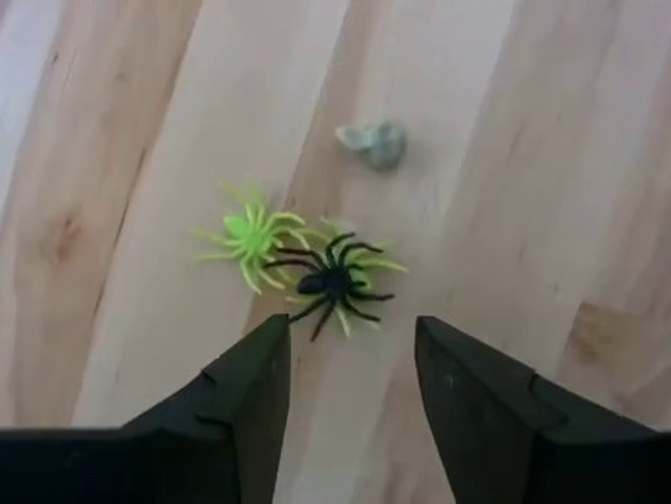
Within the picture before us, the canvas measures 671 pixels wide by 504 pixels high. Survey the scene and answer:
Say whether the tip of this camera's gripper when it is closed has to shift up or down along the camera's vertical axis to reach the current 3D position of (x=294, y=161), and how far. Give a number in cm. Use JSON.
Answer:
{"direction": "up", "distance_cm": 4.7}

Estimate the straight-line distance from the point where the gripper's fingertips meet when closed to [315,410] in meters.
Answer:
0.038

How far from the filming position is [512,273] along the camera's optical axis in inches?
5.20

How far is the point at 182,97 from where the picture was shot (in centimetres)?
13.5

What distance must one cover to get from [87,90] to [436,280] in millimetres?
121

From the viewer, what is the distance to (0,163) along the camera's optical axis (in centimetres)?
13.7

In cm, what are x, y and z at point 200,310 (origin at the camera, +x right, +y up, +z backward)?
(-4.1, -1.8, -13.5)

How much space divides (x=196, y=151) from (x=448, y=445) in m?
0.104

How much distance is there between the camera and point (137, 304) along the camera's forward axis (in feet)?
0.446

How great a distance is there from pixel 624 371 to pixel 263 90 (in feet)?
0.433

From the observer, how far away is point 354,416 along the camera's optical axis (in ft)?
0.438

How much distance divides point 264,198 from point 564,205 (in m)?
0.086

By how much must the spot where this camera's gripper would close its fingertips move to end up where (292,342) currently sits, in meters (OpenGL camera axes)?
(-0.017, -0.007, -0.024)

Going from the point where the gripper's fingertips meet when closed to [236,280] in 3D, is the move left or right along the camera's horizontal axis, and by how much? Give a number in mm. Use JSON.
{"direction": "left", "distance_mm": 34}

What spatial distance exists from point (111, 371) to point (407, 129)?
11.6 centimetres

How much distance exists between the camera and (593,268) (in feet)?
0.431

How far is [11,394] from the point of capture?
0.451 ft

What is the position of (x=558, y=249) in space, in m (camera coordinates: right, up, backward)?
(0.063, 0.001, -0.132)

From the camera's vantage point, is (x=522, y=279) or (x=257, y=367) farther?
(x=522, y=279)

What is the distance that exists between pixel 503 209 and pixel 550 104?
32 millimetres

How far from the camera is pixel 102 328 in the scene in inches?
5.36

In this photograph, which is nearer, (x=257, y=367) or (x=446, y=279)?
(x=257, y=367)

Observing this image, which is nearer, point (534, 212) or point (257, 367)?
point (257, 367)

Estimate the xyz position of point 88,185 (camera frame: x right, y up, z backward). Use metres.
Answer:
(-0.077, 0.021, -0.136)

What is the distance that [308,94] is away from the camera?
0.134 meters
